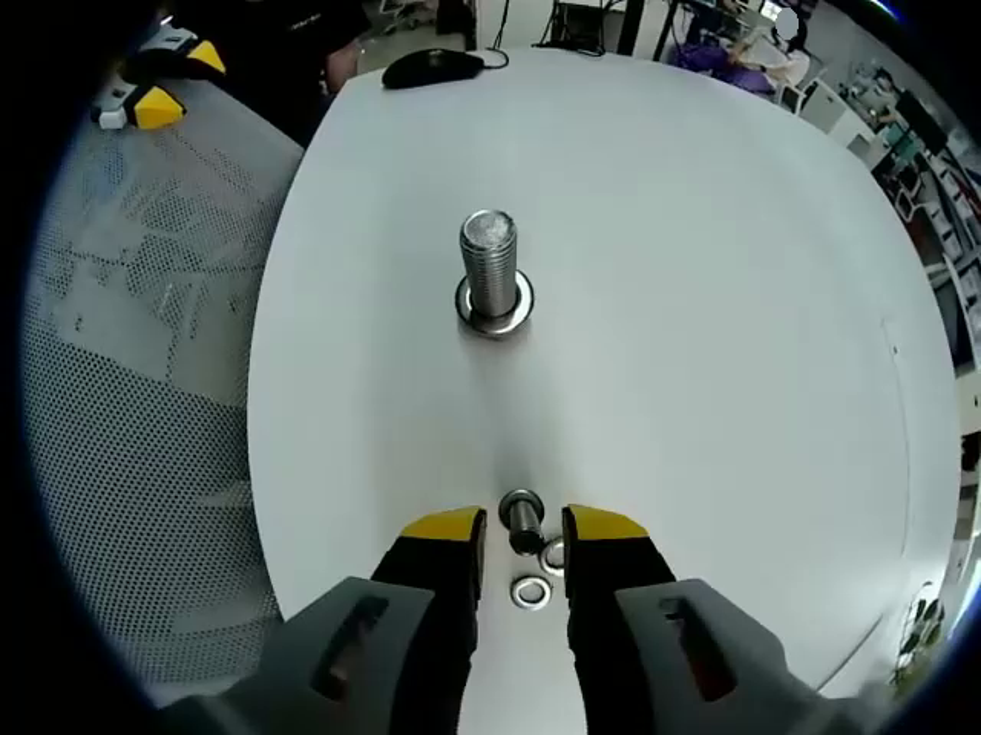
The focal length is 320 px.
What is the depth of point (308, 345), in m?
0.164
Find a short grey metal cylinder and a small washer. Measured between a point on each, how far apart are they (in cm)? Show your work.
Short grey metal cylinder: pixel (488, 233), depth ≈ 10.1 cm
Small washer: pixel (526, 582), depth ≈ 12.9 cm
Offset in the image plane ≈ 14.8 cm
Depth offset = 12.9 - 10.1 = 2.8 cm
Distance = sqrt(offset in the image plane^2 + depth offset^2) = sqrt(14.8^2 + 2.8^2) = 15.1 cm
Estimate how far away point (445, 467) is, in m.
0.146
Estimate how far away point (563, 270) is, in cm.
17.4
